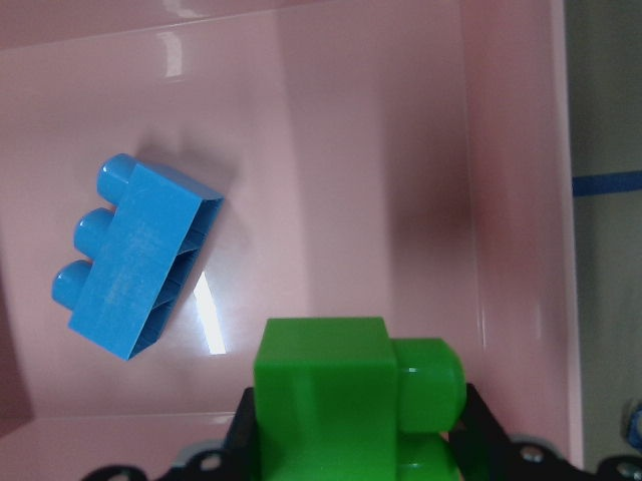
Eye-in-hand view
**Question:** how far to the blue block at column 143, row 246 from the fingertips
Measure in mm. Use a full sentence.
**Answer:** From the fingertips, the distance to the blue block at column 143, row 246 comes to 136 millimetres.

